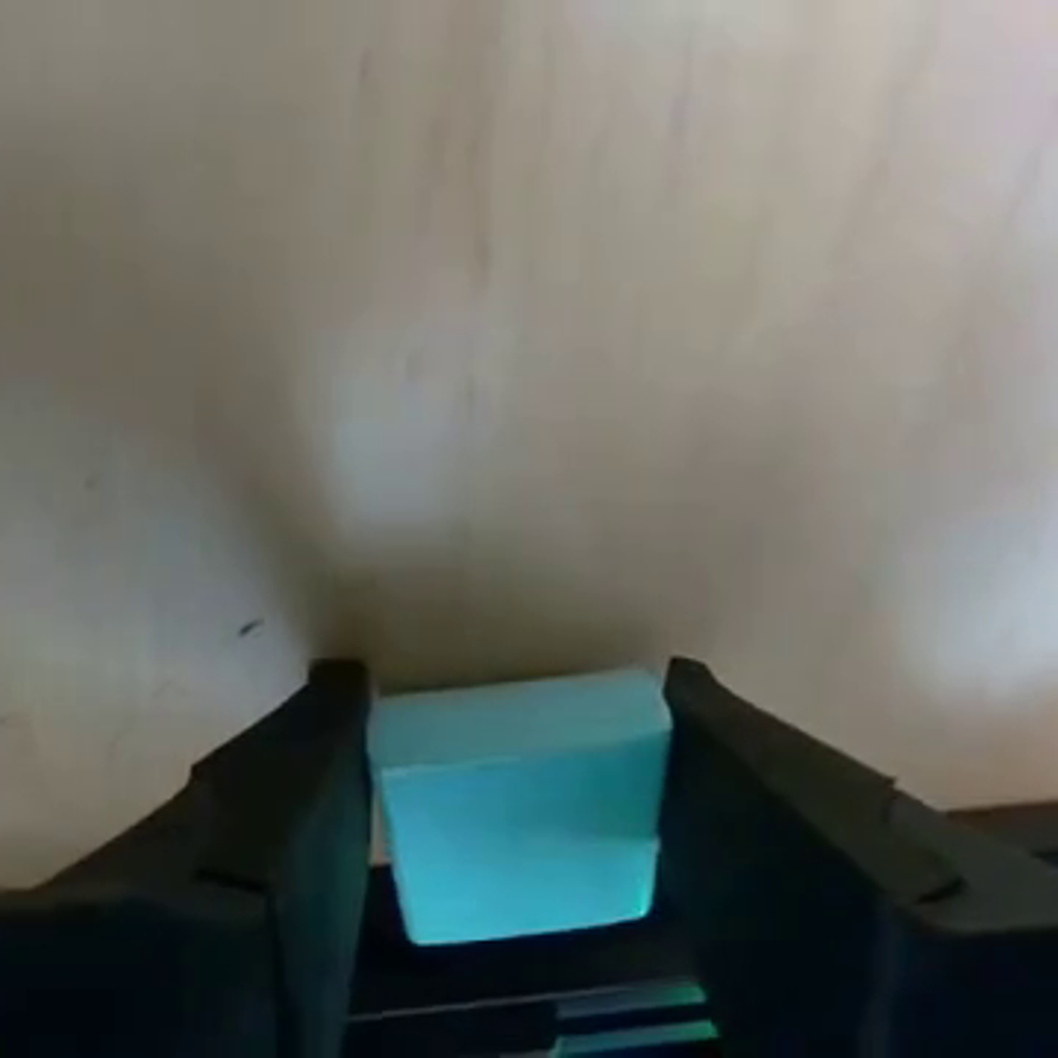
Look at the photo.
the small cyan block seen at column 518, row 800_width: 2.8 cm
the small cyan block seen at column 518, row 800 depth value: 9.4 cm
